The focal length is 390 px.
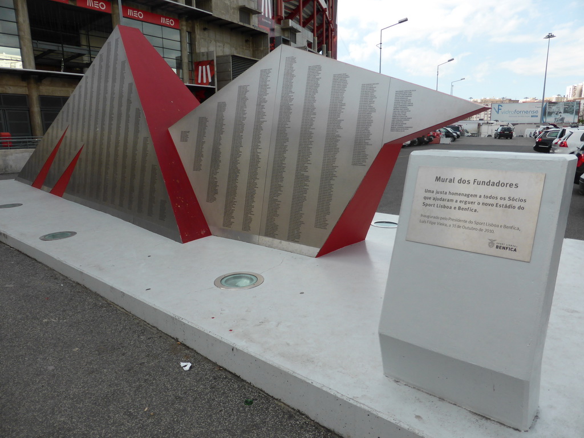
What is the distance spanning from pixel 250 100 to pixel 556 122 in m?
62.4

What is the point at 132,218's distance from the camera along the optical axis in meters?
6.46

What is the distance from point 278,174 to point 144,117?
2.57 m

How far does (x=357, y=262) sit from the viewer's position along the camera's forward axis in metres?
4.67

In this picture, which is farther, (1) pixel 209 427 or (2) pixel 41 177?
(2) pixel 41 177

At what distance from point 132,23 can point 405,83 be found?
901 inches

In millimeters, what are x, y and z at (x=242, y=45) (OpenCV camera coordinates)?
(-3745, -13139, 29938)

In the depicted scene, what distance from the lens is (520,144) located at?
100 feet

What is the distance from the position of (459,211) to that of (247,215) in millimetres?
3736

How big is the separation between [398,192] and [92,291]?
8.12 m

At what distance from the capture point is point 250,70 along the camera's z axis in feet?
17.6

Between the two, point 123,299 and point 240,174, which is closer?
point 123,299

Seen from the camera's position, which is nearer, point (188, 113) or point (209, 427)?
point (209, 427)

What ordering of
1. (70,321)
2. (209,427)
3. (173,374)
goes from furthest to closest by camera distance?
(70,321) > (173,374) > (209,427)

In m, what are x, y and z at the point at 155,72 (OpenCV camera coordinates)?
(-2.37, -2.53, 6.83)

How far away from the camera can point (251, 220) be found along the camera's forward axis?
17.7ft

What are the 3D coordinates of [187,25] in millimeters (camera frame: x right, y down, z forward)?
(-6725, -12511, 25484)

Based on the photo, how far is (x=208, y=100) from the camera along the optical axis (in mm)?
5715

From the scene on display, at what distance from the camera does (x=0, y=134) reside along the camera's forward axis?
17.1m

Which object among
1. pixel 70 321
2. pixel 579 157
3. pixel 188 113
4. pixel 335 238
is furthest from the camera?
pixel 579 157

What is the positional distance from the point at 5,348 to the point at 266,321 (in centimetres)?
212

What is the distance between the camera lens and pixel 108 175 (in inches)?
279

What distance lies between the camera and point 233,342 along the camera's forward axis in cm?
287
